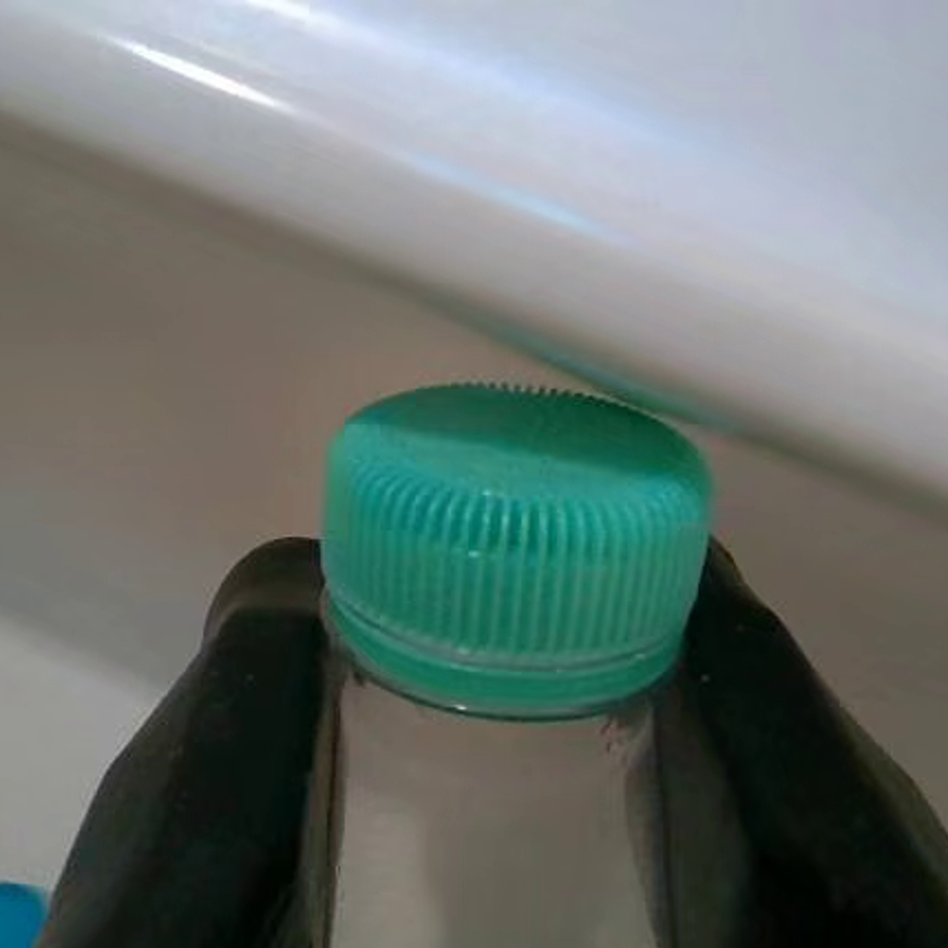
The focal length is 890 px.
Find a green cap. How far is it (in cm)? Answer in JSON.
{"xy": [515, 535], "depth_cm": 6.0}
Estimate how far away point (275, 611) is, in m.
0.069
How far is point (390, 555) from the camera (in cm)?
6.3
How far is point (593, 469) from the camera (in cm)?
6.6
